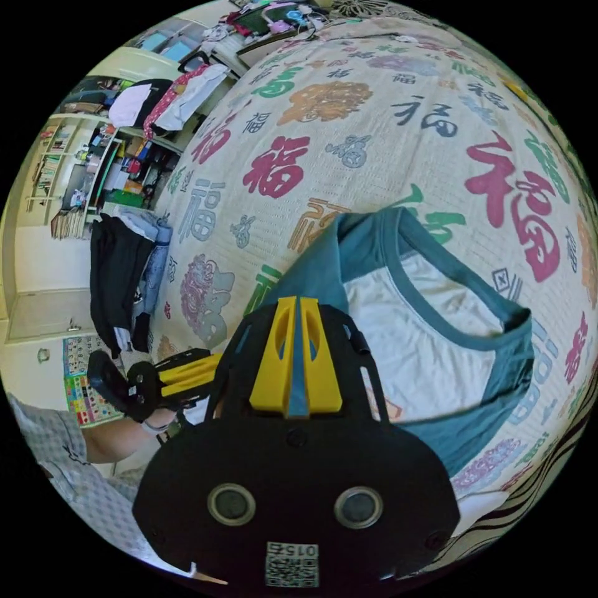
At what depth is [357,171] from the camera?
15.9cm

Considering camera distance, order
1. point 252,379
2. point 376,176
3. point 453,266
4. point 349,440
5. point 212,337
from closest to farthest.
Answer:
point 349,440 → point 252,379 → point 453,266 → point 376,176 → point 212,337

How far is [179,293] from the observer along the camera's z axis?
321 mm

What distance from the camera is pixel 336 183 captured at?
0.17 m

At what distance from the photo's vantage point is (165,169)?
1.06m

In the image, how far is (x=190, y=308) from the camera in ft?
0.98

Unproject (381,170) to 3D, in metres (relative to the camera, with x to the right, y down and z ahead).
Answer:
(0.091, -0.143, 0.147)

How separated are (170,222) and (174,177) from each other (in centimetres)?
16.8

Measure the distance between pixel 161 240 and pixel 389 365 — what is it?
1.584ft

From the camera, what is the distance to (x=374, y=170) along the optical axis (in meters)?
0.15

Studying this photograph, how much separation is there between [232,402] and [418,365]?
6.61 inches

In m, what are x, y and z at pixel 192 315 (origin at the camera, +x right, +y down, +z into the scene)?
(-0.201, 0.026, 0.298)

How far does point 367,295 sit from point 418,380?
10.4 cm

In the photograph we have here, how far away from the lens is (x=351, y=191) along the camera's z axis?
165 mm

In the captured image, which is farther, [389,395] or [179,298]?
[179,298]

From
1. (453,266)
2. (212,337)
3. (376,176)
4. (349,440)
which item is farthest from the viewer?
(212,337)

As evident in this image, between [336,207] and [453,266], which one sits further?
[336,207]

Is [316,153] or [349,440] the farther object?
[316,153]

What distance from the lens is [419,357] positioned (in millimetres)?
142

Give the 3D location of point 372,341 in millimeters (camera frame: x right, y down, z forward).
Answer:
(74, 39, 162)

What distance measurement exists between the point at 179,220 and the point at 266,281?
30.2 cm

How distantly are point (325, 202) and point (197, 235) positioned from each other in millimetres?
248

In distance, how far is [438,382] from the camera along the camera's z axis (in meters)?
0.13
